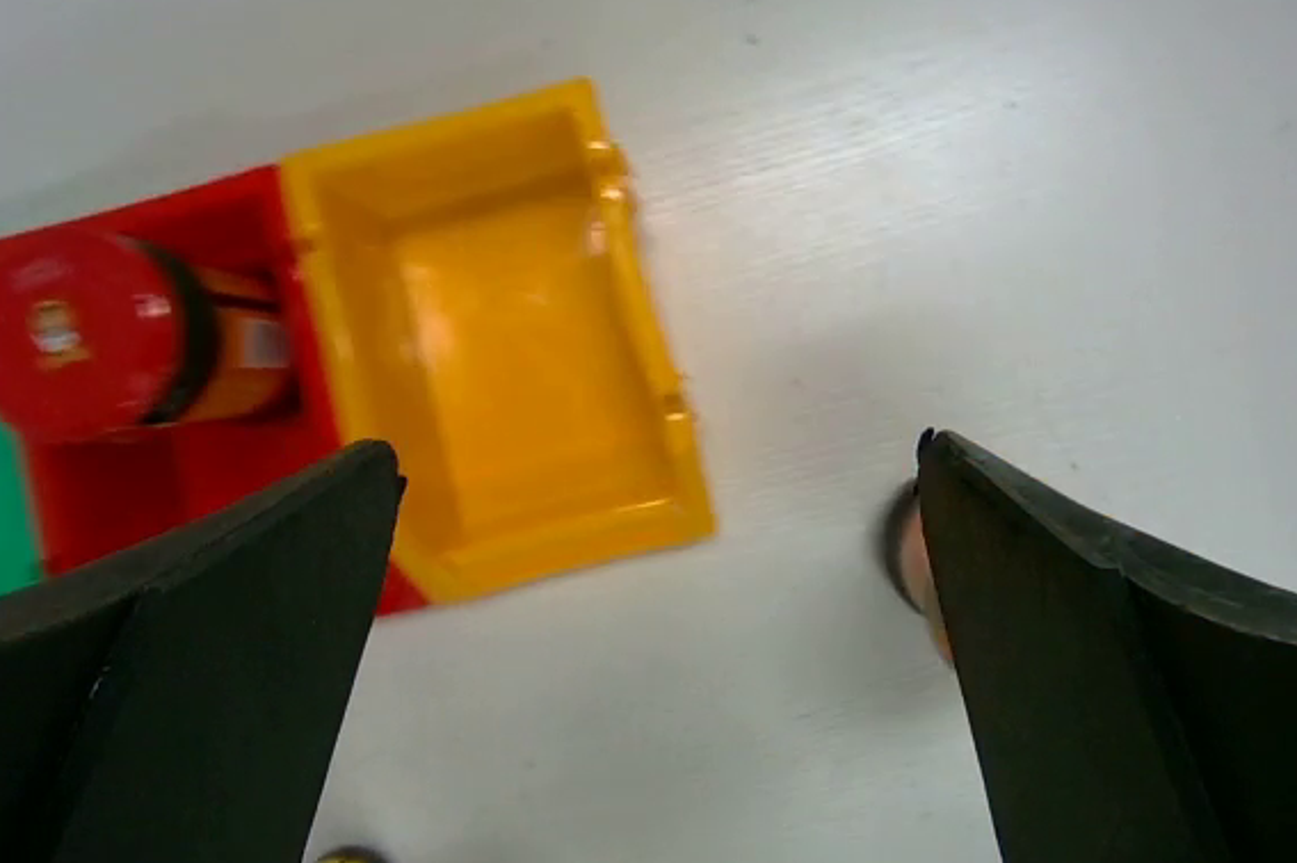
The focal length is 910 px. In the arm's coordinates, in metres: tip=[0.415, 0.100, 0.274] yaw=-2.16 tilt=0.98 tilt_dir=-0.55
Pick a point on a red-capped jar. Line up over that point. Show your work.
Red-capped jar: at (97, 336)
Where the gripper would land: (715, 442)
Offset right in the picture ~ -0.180 m
Offset up in the picture ~ 0.035 m
Picture right, in the arm's axes = (cos(yaw), sin(yaw)) = (cos(-2.16), sin(-2.16)) = (-0.556, -0.831)
Picture up, in the arm's axes = (-sin(yaw), cos(yaw)) = (0.831, -0.556)
Move = offset right * picture right + offset up * picture up = -0.180 * (-0.556, -0.831) + 0.035 * (0.831, -0.556) = (0.129, 0.130) m
New position = tip + move = (0.415, 0.100) + (0.129, 0.130) = (0.544, 0.230) m
Length of the move = sqrt(0.129**2 + 0.130**2) = 0.183 m
Lined up before moving (within 0.02 m)? 0.183 >= 0.02, so no
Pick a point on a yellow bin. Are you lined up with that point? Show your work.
Yellow bin: at (466, 245)
Where the gripper would land: (715, 442)
Offset right in the picture ~ -0.108 m
Offset up in the picture ~ 0.088 m
Picture right, in the arm's axes = (cos(yaw), sin(yaw)) = (cos(-2.16), sin(-2.16)) = (-0.556, -0.831)
Picture up, in the arm's axes = (-sin(yaw), cos(yaw)) = (0.831, -0.556)
Move = offset right * picture right + offset up * picture up = -0.108 * (-0.556, -0.831) + 0.088 * (0.831, -0.556) = (0.133, 0.041) m
New position = tip + move = (0.415, 0.100) + (0.133, 0.041) = (0.548, 0.141) m
Length of the move = sqrt(0.133**2 + 0.041**2) = 0.139 m
Lined up (within 0.02 m)? 0.139 >= 0.02, so no
